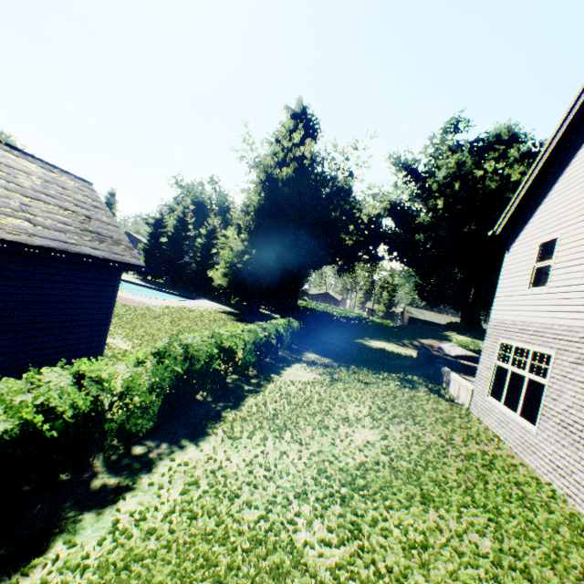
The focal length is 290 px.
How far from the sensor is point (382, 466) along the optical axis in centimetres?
589

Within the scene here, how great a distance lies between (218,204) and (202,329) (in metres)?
59.2

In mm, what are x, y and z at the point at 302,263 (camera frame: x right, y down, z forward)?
(1194, -3270, 33219)

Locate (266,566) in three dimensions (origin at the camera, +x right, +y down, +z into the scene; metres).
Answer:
(-0.30, 3.31, 3.52)

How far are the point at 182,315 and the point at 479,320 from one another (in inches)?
1714

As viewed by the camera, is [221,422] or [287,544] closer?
[287,544]

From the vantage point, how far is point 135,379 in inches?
219

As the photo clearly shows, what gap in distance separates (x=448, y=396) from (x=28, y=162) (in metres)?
16.4

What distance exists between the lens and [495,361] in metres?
9.80

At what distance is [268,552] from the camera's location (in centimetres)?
366

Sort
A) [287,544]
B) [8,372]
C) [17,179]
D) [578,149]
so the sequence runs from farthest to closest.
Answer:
[578,149], [17,179], [8,372], [287,544]

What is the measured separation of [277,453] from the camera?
6203mm

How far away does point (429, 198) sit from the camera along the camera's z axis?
41500 mm

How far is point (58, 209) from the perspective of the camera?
299 inches

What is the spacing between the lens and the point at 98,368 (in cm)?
528

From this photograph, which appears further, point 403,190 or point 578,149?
point 403,190

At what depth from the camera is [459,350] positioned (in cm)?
2967

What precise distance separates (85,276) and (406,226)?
4698cm

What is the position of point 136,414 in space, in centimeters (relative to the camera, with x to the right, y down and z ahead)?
(-312, 246, 585)

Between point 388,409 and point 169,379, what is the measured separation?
6555mm

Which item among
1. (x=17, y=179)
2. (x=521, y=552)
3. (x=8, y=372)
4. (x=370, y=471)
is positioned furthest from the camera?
(x=17, y=179)

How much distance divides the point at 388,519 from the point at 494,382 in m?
7.67

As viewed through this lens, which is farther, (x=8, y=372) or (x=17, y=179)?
(x=17, y=179)
